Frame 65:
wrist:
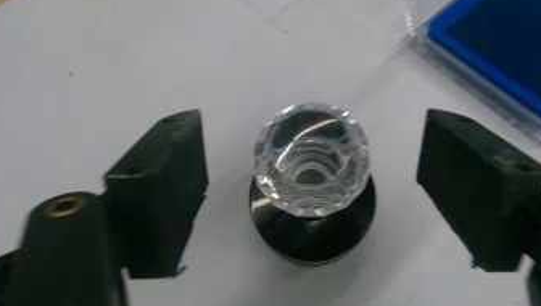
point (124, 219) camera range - 0.077 meters
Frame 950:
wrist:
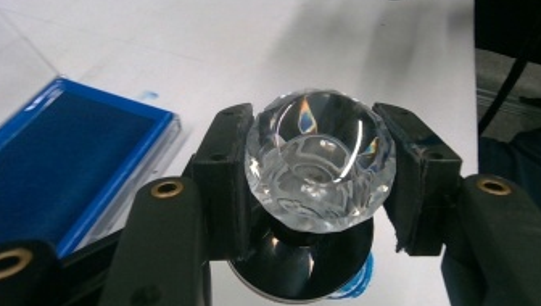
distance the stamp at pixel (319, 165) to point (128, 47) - 0.248 meters
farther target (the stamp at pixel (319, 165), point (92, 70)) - point (92, 70)
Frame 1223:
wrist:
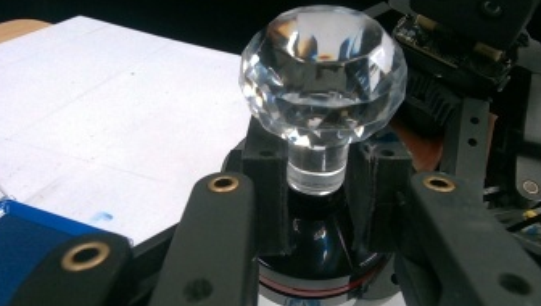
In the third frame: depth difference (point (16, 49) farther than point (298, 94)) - 0.352 meters
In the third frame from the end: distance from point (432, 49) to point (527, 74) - 0.048 meters
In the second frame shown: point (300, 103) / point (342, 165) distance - 0.019 meters
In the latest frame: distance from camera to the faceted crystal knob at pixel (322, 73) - 0.075 meters
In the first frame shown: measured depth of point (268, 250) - 0.160 meters
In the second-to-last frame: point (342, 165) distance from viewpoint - 0.083 meters
